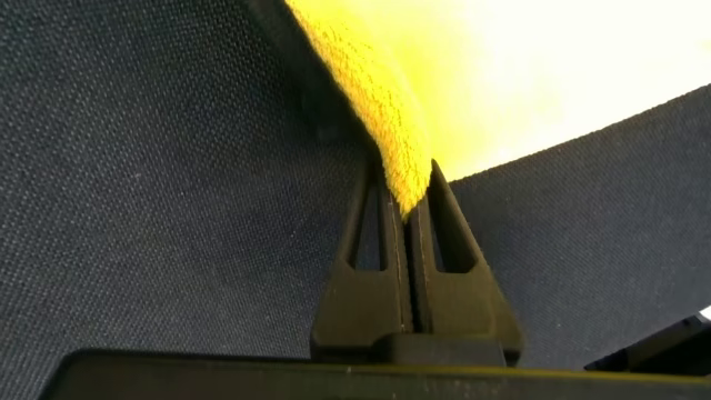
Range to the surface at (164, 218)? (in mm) 119 millimetres.
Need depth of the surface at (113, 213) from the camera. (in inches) 4.5 inches.
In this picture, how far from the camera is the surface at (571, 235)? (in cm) 19.0 centimetres.
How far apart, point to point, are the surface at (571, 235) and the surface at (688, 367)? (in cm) 27.7 centimetres.
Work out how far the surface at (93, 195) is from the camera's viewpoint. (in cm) 10.9 centimetres.
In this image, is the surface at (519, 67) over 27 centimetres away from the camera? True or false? False.
